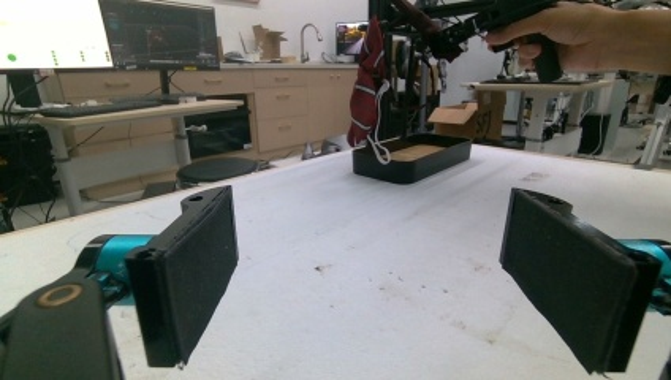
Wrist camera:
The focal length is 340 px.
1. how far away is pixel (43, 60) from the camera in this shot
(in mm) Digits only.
1325
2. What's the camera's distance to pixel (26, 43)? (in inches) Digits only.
50.2
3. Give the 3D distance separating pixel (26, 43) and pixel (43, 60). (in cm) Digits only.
7.0
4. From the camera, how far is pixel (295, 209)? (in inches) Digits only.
14.2
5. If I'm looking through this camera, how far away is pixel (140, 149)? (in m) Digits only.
1.804
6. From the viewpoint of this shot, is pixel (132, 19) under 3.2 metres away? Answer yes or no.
Yes
